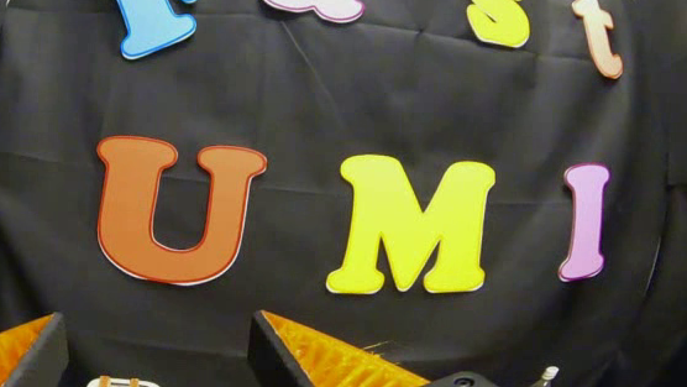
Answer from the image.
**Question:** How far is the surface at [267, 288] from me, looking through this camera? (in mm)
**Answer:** 701 millimeters from the camera.

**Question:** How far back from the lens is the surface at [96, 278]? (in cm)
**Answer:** About 61 centimeters.

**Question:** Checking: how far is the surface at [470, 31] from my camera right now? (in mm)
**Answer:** 815 millimeters from the camera.

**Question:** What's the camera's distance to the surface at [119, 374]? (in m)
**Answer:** Estimated at 0.60 meters.

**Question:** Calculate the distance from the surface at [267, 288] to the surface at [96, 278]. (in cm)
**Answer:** Roughly 32 centimeters in a straight line.

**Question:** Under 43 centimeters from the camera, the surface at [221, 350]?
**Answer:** no

